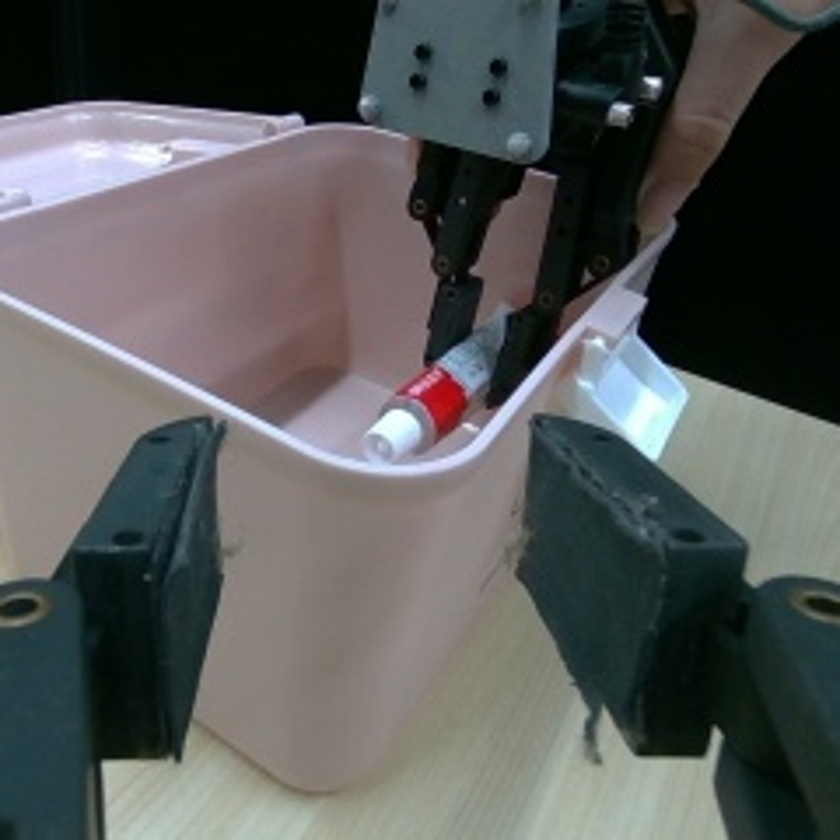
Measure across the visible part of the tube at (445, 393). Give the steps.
Real size: about 2.1 cm
Edges: (424, 368), (463, 413)
Size in pixels = sqrt((463 - 424)^2 + (413 - 368)^2) = 60 px
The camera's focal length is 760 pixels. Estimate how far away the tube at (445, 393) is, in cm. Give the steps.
Distance from the camera = focal length * real size / size in pixels = 760 * 2.1 / 60 = 26.6 cm
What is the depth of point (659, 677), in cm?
7.0
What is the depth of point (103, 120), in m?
0.42
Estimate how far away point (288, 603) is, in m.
0.17
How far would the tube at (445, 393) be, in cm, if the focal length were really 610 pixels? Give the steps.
Distance from the camera = focal length * real size / size in pixels = 610 * 2.1 / 60 = 21.4 cm
